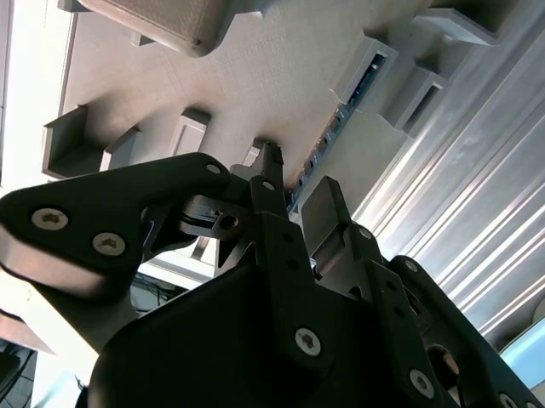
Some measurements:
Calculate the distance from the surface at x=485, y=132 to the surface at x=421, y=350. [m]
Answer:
I get 0.197m.
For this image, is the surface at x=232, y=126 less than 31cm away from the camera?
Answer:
Yes
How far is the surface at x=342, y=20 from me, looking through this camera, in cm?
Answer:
18.5cm.
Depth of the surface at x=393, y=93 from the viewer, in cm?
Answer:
The camera is 20.4cm from the surface at x=393, y=93.
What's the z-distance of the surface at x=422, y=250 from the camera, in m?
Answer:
Looks like 0.273m.
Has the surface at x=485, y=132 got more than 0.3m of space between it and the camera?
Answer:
No
